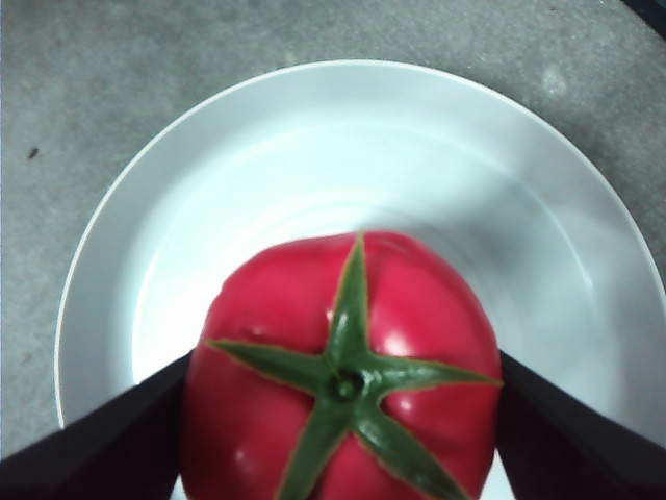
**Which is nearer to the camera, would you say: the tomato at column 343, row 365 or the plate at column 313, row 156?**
tomato

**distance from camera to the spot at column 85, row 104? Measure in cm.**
17.8

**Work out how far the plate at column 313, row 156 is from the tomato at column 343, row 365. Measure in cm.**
9.3

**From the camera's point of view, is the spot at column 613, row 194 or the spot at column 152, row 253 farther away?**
spot at column 152, row 253

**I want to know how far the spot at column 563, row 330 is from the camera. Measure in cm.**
14.6

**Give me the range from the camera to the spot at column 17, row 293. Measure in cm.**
17.8

